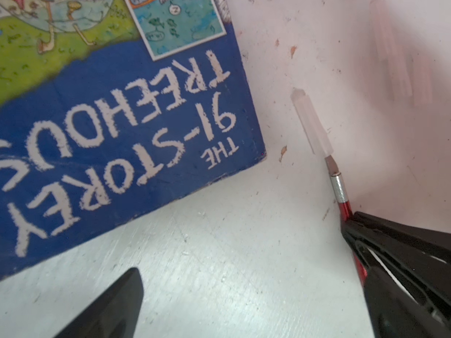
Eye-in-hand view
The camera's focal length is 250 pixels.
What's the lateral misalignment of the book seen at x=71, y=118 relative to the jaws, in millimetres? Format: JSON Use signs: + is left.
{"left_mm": 69}
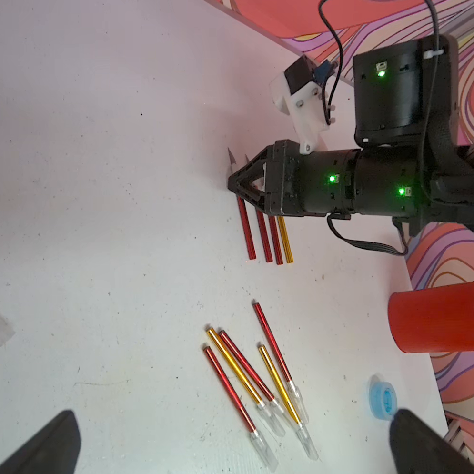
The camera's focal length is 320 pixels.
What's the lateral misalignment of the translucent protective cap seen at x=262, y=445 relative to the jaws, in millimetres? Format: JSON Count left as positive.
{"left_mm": -29}
